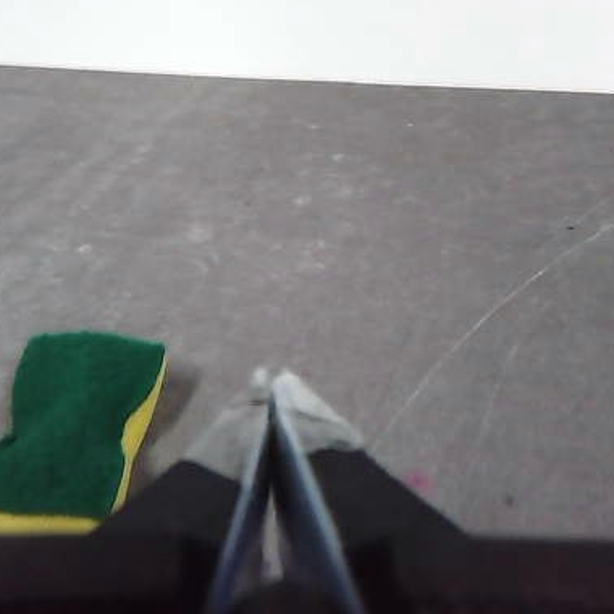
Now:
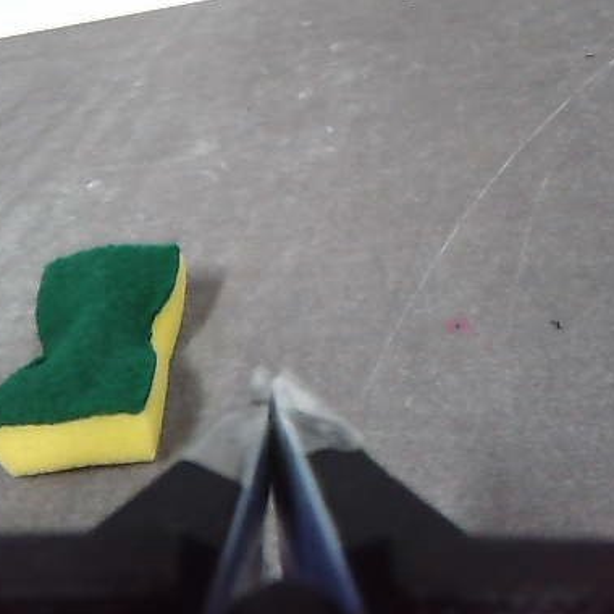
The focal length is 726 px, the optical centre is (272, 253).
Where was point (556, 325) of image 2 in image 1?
[508, 501]
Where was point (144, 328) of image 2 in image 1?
[118, 427]
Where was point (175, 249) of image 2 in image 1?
[160, 349]
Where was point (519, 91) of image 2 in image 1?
[502, 247]
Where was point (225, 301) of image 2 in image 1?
[197, 405]
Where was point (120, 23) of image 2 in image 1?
[134, 80]
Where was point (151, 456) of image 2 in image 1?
hidden
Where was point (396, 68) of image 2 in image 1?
[392, 195]
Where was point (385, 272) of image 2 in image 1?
[355, 409]
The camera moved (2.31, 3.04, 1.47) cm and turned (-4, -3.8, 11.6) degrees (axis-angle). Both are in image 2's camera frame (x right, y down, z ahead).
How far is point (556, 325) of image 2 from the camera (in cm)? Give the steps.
In image 1: (508, 501)
Lens distortion: small
With the camera's turn undone = (508, 501) rotated by (4, 3.8, -11.6) degrees = (598, 394)
Parallax in y = 394 - 325 = 69 px
Pixels from centre = 394 - 253 = 141 px
Depth = (focal length * move down - pixels from centre * move ahead) / parallax = (726 * 3.04 - 141 * 1.47) / 69 = (2207.04 - 207.27) / 69 = 1999.77 / 69 = 29.0 cm
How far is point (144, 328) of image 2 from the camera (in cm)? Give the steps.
In image 1: (118, 427)
Lens distortion: small
With the camera's turn undone = (118, 427) rotated by (4, 3.8, -11.6) degrees = (201, 395)
Parallax in y = 395 - 328 = 67 px
Pixels from centre = 395 - 253 = 142 px
Depth = (focal length * move down - pixels from centre * move ahead) / parallax = (726 * 3.04 - 142 * 1.47) / 67 = (2207.04 - 208.74) / 67 = 1998.3 / 67 = 29.8 cm
